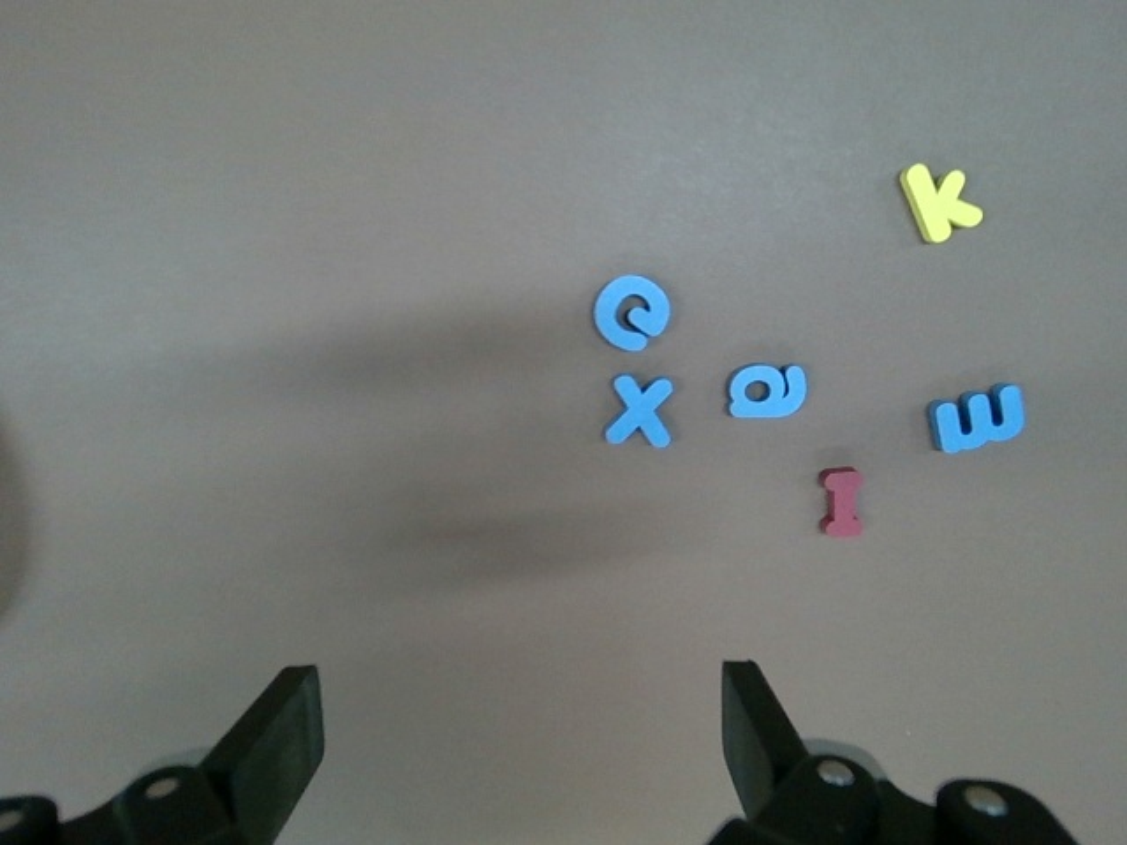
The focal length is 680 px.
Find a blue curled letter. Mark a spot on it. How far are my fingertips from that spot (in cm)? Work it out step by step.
Where the fingertips would meet: pixel (522, 673), depth ≈ 16.4 cm
Blue curled letter: pixel (647, 317), depth ≈ 29.9 cm
Ahead = object depth - fingertip depth = 29.9 - 16.4 = 13.5 cm
Right of the fingertips ≈ 4.6 cm
Down from the fingertips ≈ -10.7 cm
Total distance = √(ahead² + right² + down²) = √(13.5² + 4.6² + (-10.7)²) = 17.8 cm
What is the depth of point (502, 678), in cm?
35.1
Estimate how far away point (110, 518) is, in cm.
33.9
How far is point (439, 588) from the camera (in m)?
0.34
